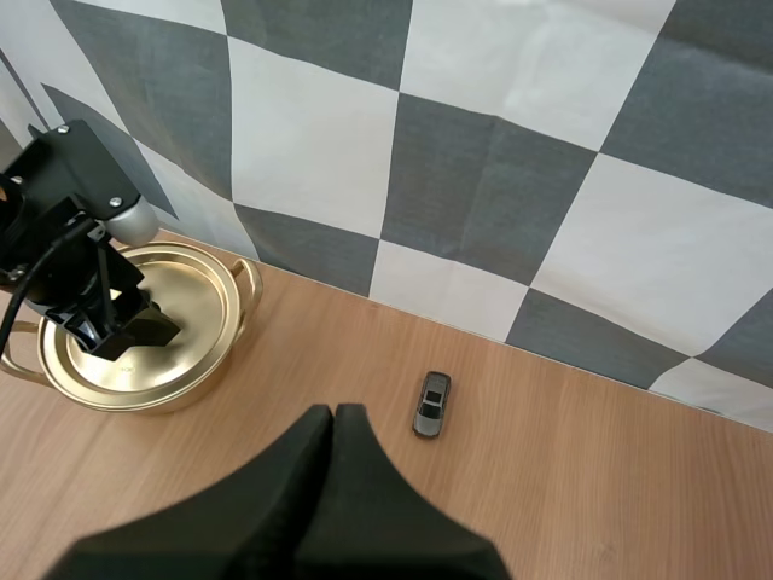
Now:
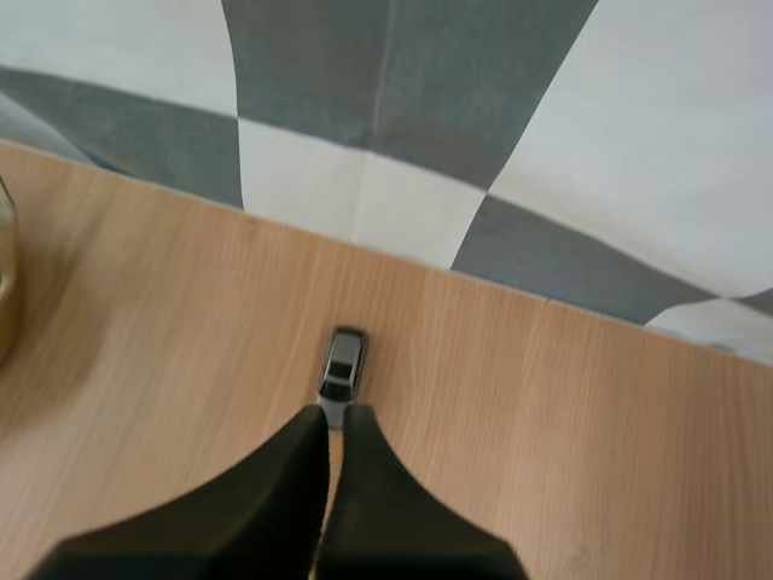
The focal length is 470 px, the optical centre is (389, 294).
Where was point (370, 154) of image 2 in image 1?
[456, 263]
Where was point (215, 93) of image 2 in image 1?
[368, 224]
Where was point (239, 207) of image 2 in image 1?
[366, 295]
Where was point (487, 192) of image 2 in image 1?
[529, 287]
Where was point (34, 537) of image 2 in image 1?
hidden
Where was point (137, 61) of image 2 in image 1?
[331, 207]
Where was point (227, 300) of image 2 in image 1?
[357, 352]
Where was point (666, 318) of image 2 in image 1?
[660, 382]
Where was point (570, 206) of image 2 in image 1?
[581, 293]
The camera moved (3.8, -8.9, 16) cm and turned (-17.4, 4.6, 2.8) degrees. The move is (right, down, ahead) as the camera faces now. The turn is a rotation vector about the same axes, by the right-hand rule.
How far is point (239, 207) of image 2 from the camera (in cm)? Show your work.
Match in image 1: (366, 295)
Lens distortion: small
Corrected for the turn = (366, 295) rotated by (17.4, -4.6, -2.8) degrees = (322, 149)
Disparity in x = 322 - 239 = 83 px
Pixels from centre = 322 - 389 = -67 px
Depth = (focal length × move right - pixels from centre × move ahead) / disparity = (470 × 3.8 - (-67) × 16) / 83 = (1786 - (-1072)) / 83 = 2858 / 83 = 34.4 cm
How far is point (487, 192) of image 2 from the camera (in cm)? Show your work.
Match in image 1: (529, 287)
Lens distortion: small
Corrected for the turn = (529, 287) rotated by (17.4, -4.6, -2.8) degrees = (491, 134)
Disparity in y = 134 - 192 = -58 px
Pixels from centre = 134 - 294 = -160 px
Depth = (focal length × move down - pixels from centre × move ahead) / disparity = (470 × (-8.9) - (-160) × 16) / (-58) = (-4183 - (-2560)) / (-58) = -1623 / (-58) = 28.0 cm
